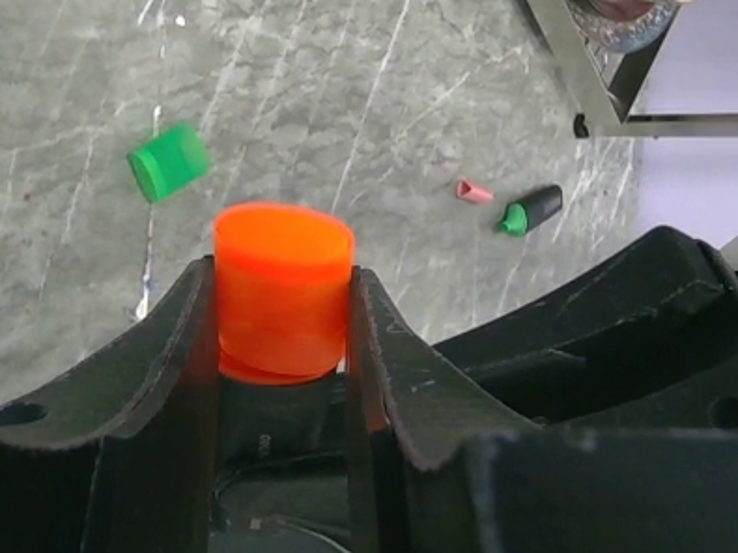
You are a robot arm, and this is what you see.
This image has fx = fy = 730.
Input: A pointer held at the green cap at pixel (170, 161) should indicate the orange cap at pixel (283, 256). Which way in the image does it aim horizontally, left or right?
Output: Right
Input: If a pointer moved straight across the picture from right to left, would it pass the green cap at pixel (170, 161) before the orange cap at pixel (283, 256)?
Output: No
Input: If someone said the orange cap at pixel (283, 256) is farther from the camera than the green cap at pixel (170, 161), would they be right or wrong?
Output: Wrong
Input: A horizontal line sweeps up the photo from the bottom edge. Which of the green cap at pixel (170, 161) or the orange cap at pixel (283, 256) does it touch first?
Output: The orange cap
